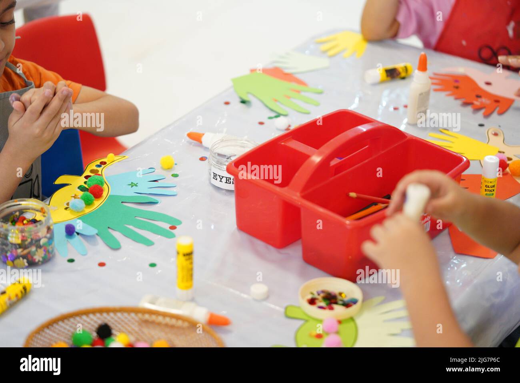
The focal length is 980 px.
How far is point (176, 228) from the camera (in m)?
1.220
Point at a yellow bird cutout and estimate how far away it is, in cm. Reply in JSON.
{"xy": [75, 190], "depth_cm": 127.8}
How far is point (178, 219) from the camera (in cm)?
123.5
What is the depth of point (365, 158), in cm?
124.3
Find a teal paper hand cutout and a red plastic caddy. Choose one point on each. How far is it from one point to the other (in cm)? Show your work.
Teal paper hand cutout: pixel (128, 218), depth ≈ 123.0 cm
Red plastic caddy: pixel (329, 185), depth ≈ 116.9 cm
Difference in the image plane ≈ 25.2 cm
Depth difference = 123.0 - 116.9 = 6.1 cm
Total distance = sqrt(difference in the image plane^2 + depth difference^2) = sqrt(25.2^2 + 6.1^2) = 25.9 cm
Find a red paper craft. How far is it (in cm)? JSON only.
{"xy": [471, 93], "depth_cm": 156.1}
